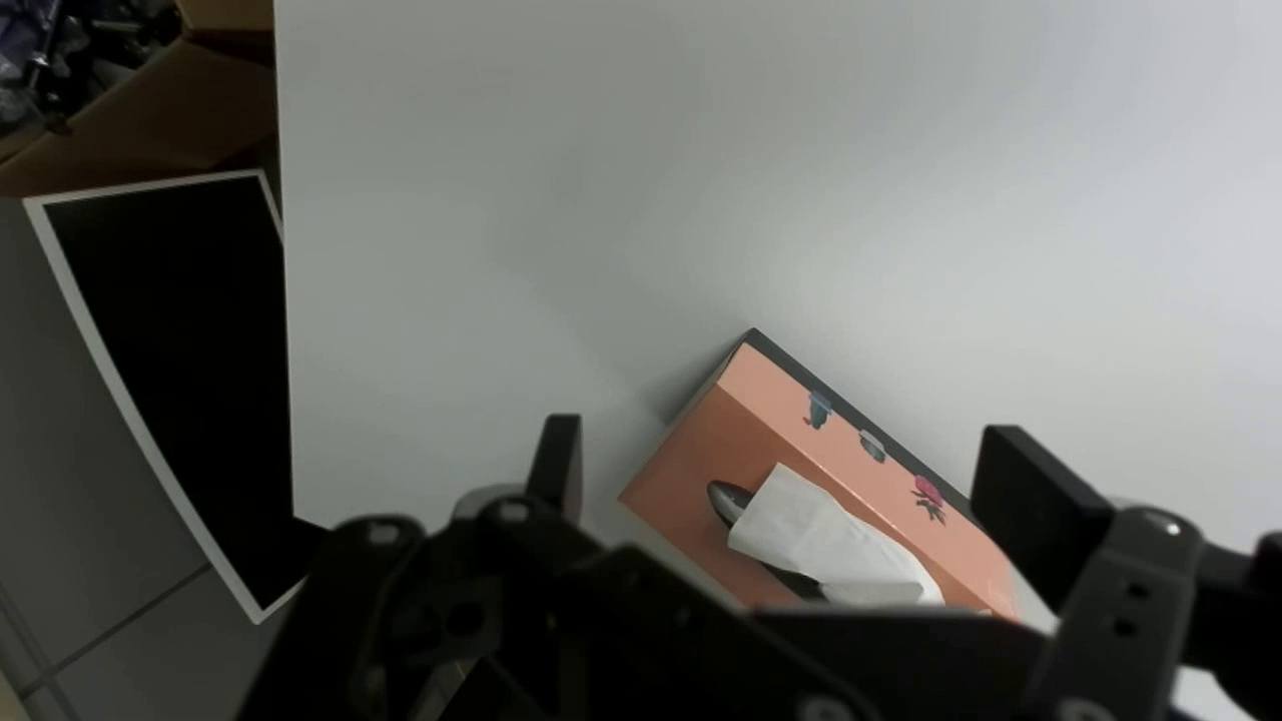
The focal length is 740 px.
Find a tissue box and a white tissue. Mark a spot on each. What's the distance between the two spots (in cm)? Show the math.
Tissue box: pixel (763, 419), depth ≈ 44.5 cm
White tissue: pixel (794, 529), depth ≈ 41.8 cm
Difference in the image plane ≈ 6.2 cm
Depth difference = 44.5 - 41.8 = 2.7 cm
Total distance = sqrt(difference in the image plane^2 + depth difference^2) = sqrt(6.2^2 + 2.7^2) = 6.8 cm
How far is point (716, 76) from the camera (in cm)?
49.9
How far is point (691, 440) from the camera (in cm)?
46.4
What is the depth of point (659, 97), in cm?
51.6
